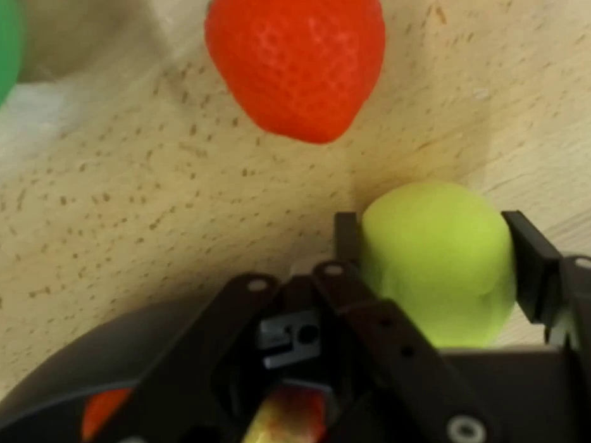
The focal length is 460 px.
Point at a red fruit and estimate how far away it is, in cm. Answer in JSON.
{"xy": [295, 48], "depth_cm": 10.9}
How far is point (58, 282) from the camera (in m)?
0.180
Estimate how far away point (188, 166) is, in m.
0.164
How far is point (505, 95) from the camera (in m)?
0.164
